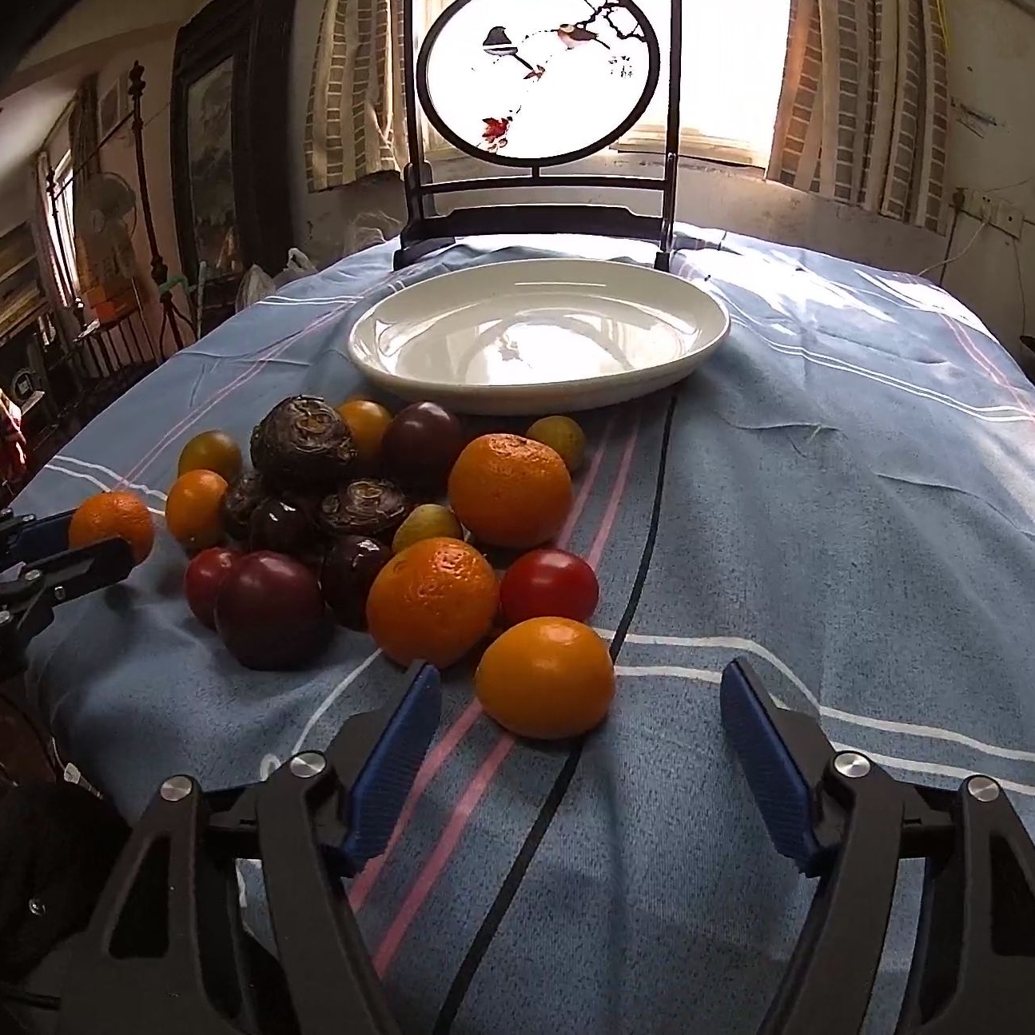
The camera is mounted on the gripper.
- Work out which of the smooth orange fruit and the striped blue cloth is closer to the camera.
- the smooth orange fruit
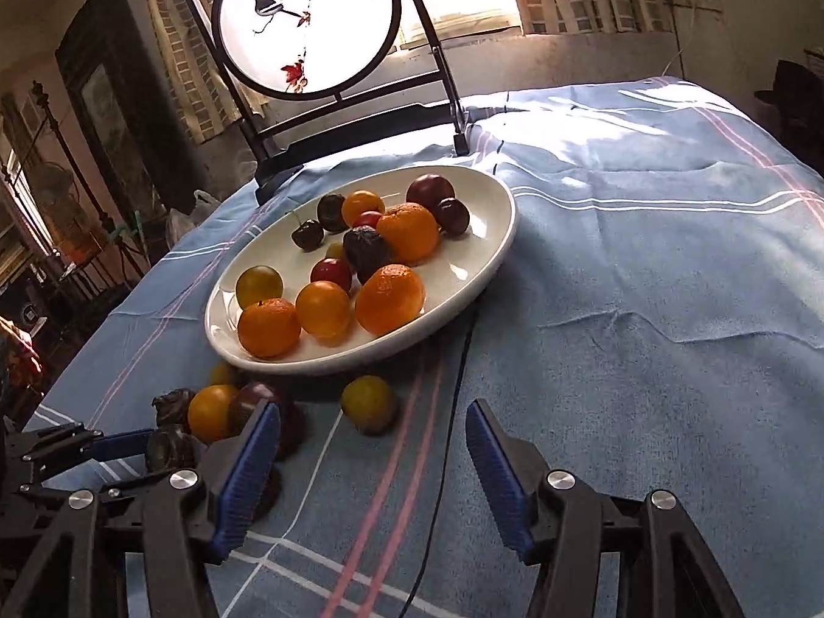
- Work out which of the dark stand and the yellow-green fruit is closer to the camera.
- the yellow-green fruit
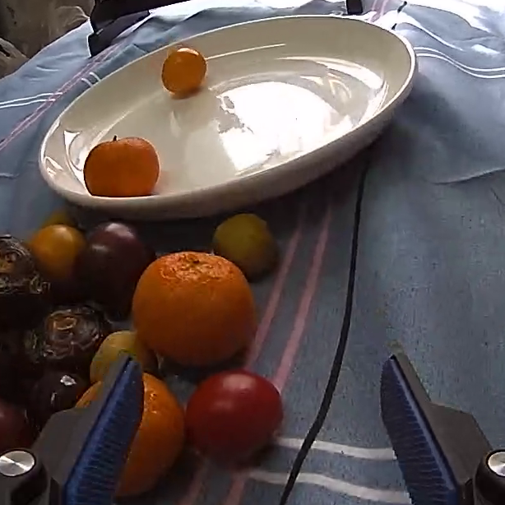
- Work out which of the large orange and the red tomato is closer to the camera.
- the red tomato
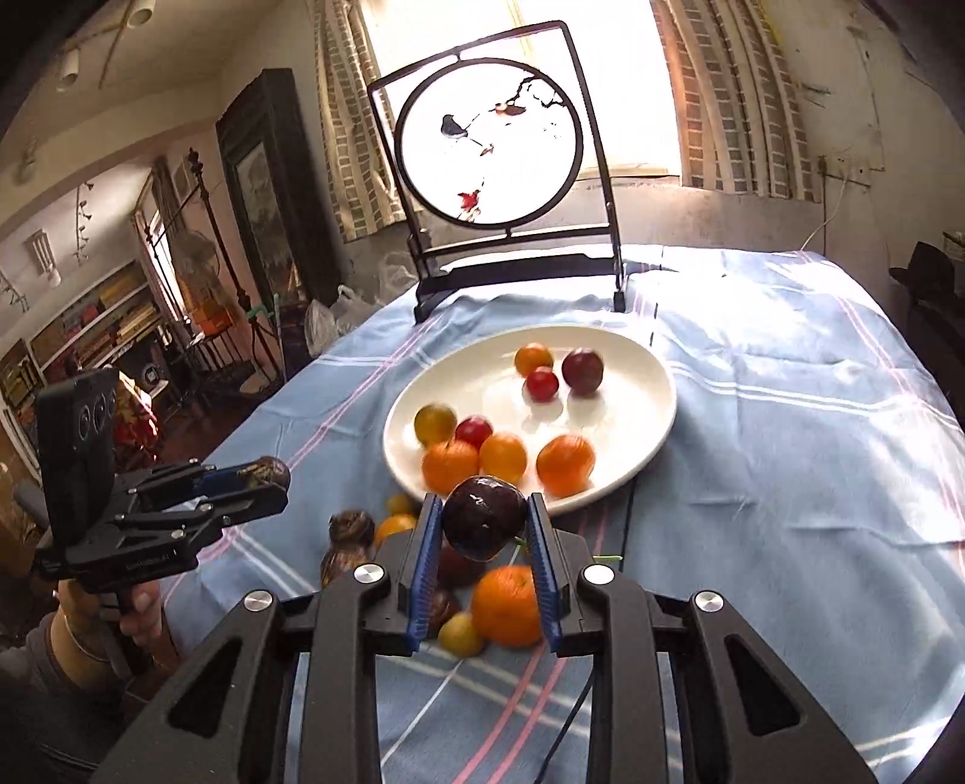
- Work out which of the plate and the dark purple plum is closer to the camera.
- the dark purple plum
